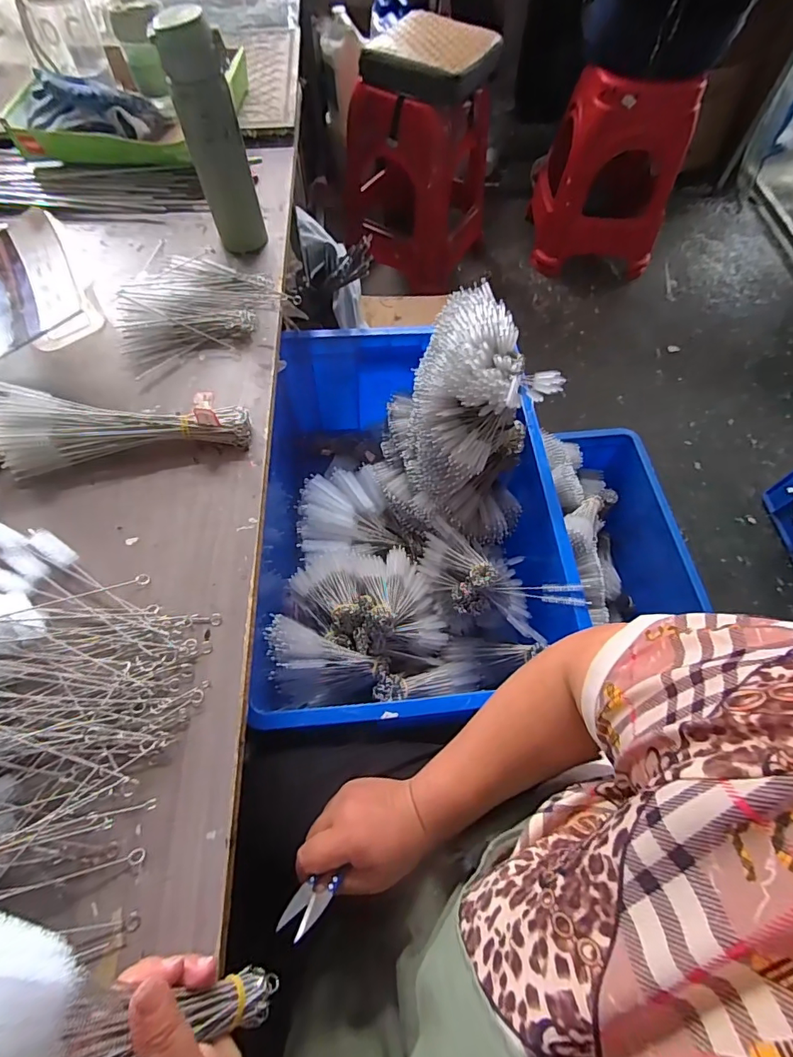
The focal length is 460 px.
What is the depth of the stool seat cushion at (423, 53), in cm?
123.4
